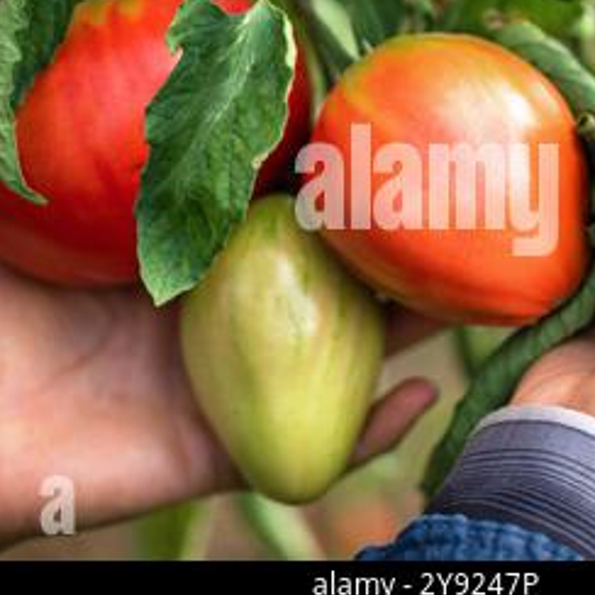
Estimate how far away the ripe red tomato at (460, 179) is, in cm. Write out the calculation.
Edge pixels: (449, 33), (449, 324)
Physical span ≈ 7.2 cm
Apparent span = 324 - 33 = 291 px
Focal length ≈ 2390 px
Depth = focal length * physical span / apparent span = 2390 * 7.2 / 291 = 59.1 cm
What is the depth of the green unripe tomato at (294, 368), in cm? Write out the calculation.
Edge pixels: (281, 194), (283, 503)
Physical span ≈ 8.2 cm
Apparent span = sqrt((283 - 281)^2 + (503 - 194)^2) = 309 px
Depth = focal length * physical span / apparent span = 2390 * 8.2 / 309 = 63.4 cm
